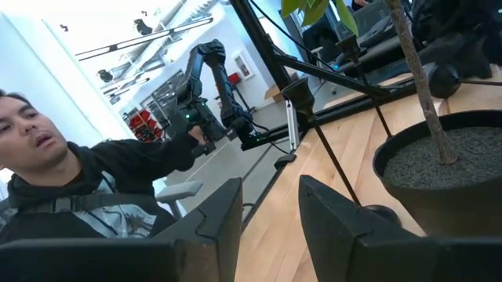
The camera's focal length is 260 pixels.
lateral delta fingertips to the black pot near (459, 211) right: 14.7 centimetres
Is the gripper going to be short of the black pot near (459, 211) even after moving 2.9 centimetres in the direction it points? yep
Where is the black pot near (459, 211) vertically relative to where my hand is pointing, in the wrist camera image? down: 5.9 centimetres
